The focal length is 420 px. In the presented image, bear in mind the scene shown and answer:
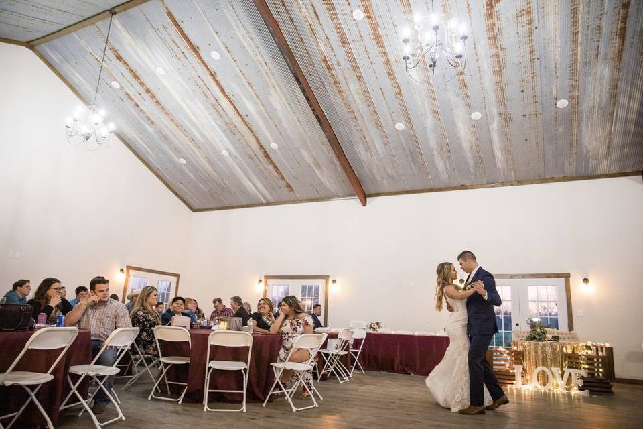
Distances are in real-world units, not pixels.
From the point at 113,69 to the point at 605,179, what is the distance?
10364mm

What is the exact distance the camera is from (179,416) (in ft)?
12.5

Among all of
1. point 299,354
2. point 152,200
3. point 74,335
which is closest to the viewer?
point 74,335

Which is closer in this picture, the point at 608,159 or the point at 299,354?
the point at 299,354

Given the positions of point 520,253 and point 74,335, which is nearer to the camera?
point 74,335

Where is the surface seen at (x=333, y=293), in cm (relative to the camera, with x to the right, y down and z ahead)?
(29, 197, 1054)

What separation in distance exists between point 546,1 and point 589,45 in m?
1.08

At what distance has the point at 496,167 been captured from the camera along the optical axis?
353 inches

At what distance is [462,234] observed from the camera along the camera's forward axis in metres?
9.55

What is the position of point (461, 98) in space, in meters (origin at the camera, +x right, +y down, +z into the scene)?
(2.52, -2.10, 7.59)

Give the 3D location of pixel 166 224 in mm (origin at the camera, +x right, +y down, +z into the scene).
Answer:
(-4398, 294, 11938)

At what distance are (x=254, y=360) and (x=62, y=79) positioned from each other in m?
8.12

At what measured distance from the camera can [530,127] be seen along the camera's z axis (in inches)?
310

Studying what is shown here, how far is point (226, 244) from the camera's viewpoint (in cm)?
1226

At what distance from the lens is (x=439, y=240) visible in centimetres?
973

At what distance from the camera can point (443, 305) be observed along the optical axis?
30.5 feet

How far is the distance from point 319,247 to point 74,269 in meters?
5.68

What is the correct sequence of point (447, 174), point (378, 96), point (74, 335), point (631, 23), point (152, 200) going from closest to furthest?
point (74, 335) < point (631, 23) < point (378, 96) < point (447, 174) < point (152, 200)

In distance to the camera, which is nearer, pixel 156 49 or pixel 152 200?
pixel 156 49

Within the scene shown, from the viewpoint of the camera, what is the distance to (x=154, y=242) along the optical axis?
37.7ft

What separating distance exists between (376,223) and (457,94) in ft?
12.9

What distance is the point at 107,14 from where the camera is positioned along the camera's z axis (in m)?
7.54

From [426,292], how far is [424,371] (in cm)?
202
